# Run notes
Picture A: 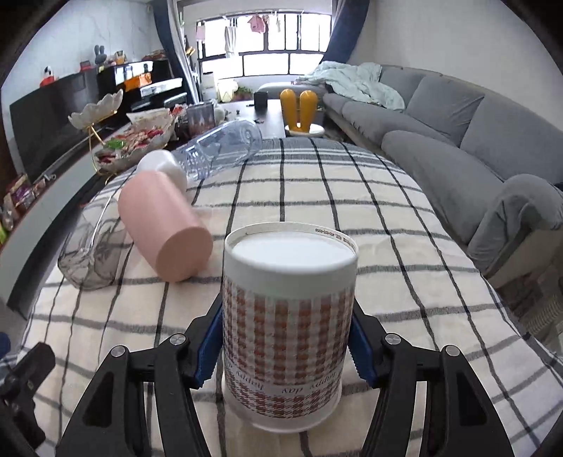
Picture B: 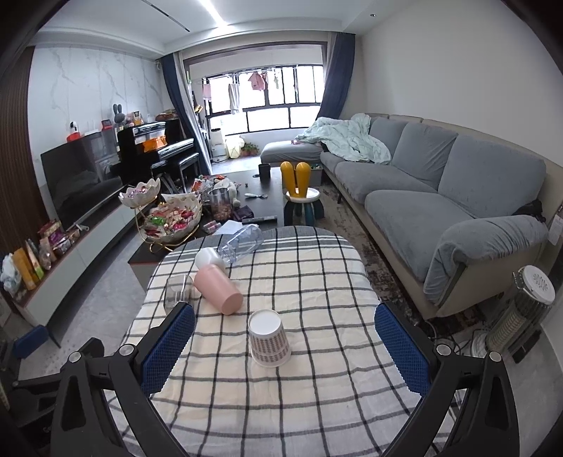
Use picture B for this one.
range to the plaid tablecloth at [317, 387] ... 292 millimetres.
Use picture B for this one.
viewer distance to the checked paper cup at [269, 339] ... 298 millimetres.
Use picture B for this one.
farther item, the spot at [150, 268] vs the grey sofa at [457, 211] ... The grey sofa at [457, 211].
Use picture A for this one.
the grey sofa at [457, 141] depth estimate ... 949 millimetres.
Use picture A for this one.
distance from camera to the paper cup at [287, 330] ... 69 millimetres.
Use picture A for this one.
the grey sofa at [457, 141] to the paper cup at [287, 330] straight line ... 1583 millimetres.
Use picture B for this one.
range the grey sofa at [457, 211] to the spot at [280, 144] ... 2420 millimetres.
